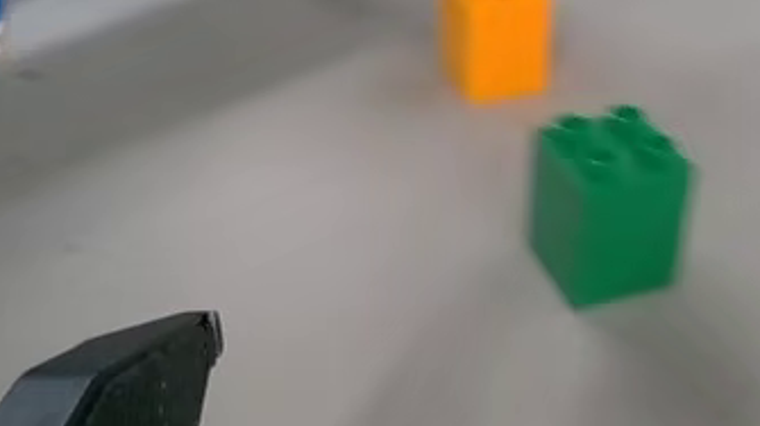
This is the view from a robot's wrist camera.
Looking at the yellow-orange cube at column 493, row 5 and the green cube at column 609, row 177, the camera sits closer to the green cube.
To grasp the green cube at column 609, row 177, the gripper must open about 0.042 meters.
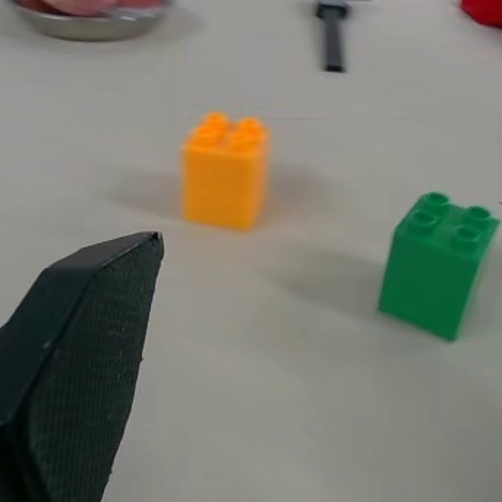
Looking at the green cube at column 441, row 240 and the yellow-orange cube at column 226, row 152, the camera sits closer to the green cube.
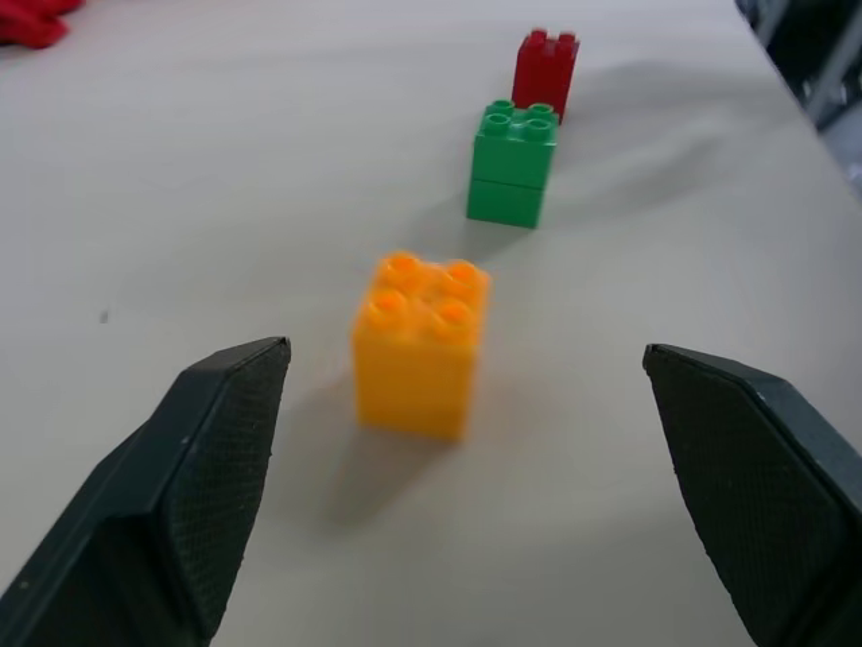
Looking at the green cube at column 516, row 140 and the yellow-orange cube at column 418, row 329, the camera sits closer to the yellow-orange cube.
